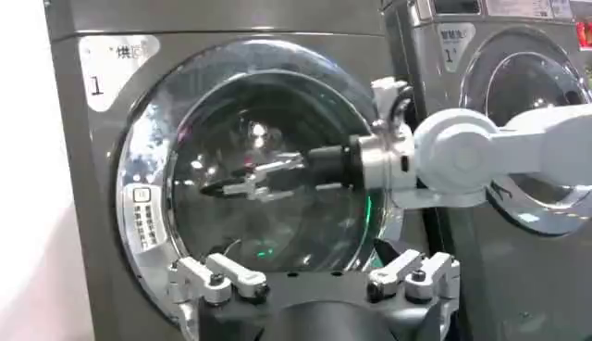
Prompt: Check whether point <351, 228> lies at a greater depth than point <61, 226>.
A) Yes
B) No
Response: B

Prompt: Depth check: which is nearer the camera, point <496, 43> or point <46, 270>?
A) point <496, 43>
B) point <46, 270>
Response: A

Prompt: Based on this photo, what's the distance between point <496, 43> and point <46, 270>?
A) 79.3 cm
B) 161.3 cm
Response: B

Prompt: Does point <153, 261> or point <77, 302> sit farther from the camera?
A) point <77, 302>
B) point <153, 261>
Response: A

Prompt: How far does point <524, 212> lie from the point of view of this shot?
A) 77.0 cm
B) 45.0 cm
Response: A

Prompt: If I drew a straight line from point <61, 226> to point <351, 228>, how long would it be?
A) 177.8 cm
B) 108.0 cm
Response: B

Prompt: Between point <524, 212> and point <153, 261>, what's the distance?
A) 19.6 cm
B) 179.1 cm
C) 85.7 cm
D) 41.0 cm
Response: C

